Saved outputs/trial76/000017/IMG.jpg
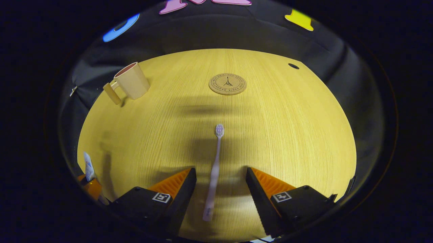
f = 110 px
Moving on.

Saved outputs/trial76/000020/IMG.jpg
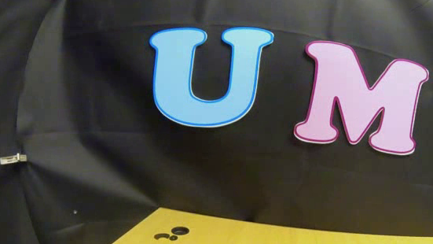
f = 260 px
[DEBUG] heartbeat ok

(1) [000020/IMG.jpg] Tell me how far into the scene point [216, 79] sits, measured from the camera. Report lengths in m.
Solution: Maybe 0.662 m.
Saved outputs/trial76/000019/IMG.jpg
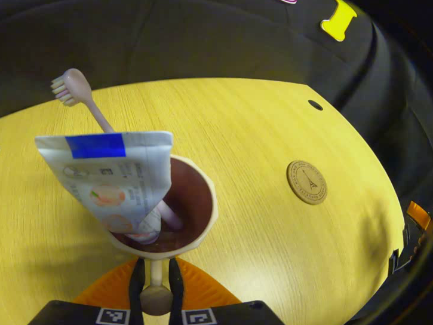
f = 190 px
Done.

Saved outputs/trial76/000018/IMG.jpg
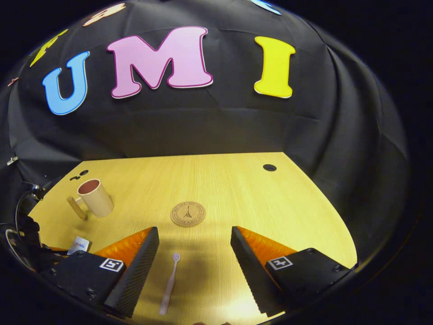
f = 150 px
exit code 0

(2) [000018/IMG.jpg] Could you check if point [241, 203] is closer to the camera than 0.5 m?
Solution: Yes
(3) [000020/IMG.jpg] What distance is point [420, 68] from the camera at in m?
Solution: About 0.504 m from the camera.
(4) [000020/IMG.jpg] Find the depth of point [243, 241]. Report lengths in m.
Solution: The depth is 0.607 m.
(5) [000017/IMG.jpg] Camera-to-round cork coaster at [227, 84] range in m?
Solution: The round cork coaster at [227, 84] sits about 0.249 m away.
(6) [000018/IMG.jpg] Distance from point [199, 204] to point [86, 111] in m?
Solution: About 0.607 m, straight-line.
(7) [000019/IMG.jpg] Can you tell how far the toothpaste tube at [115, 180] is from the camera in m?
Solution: Looks like 0.062 m.
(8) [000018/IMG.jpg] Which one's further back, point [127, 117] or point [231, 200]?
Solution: Point [127, 117] is deeper.
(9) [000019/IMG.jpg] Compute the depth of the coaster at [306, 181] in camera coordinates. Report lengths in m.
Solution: I'd say 0.306 m.
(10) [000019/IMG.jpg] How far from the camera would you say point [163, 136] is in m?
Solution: About 0.059 m.
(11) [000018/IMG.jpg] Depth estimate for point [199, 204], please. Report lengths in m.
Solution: Roughly 0.370 m from the viewpoint.
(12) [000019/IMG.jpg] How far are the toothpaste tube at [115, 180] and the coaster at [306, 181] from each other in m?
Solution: ~0.315 m
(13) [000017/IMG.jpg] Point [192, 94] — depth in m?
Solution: Roughly 0.237 m from the viewpoint.
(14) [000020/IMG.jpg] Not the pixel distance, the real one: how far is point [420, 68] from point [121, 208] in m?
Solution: Roughly 1.038 m.
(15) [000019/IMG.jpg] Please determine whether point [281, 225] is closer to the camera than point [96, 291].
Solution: No
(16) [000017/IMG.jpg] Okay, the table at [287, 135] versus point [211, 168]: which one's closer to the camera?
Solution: Point [211, 168] is nearer.
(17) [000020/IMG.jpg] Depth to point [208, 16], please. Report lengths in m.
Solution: The depth is 0.651 m.
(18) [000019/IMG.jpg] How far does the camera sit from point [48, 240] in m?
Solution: I'd estimate 0.135 m.
